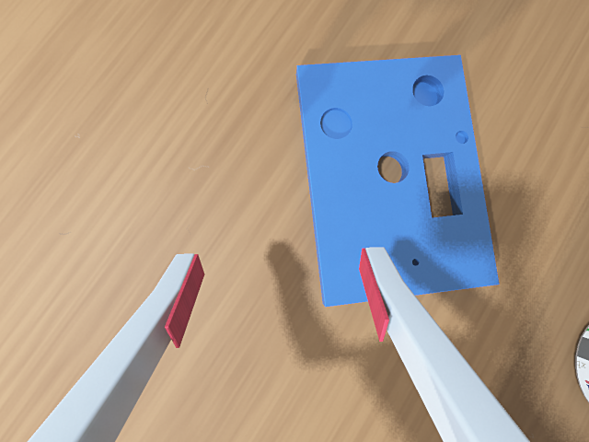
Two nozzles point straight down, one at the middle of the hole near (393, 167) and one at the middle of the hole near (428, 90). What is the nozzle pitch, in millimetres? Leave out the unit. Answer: 66
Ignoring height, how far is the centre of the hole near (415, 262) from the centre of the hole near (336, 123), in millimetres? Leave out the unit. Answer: 115
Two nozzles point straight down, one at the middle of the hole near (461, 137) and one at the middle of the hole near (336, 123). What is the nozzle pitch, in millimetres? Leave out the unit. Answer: 96
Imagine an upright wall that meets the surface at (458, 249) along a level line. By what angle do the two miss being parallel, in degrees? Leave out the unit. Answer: 90
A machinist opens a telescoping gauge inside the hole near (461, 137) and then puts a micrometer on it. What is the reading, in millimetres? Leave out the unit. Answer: 10
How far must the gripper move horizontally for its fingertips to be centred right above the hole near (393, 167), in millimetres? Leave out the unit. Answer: 104
